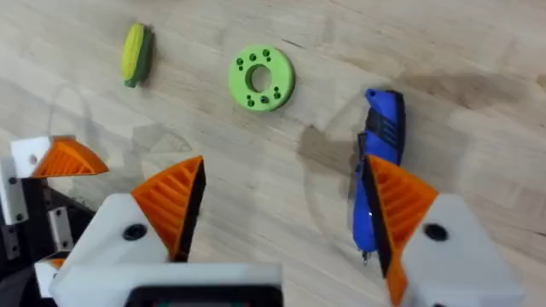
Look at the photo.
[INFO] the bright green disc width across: 9.0 centimetres
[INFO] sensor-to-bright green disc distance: 41.0 centimetres
